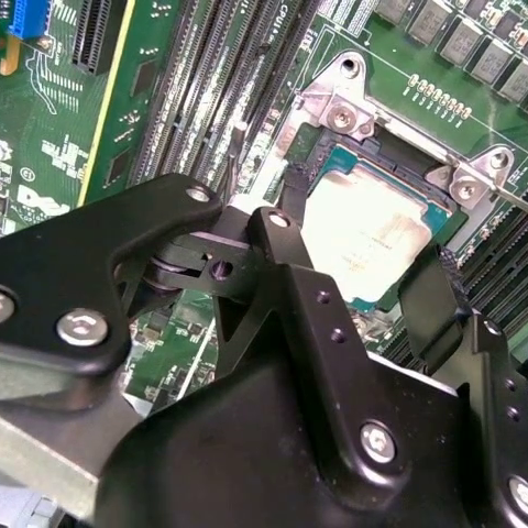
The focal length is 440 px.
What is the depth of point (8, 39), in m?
0.12
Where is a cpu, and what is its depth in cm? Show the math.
Location: (370, 235)
Edges: (314, 189), (409, 263)
Size in the image = √((409 − 314)² + (263 − 189)²) = 120 px
True size ≈ 4.3 cm
Depth = focal length × true size / size in the image = 440 × 4.3 / 120 = 15.8 cm
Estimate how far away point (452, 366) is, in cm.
10.7
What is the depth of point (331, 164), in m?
0.14
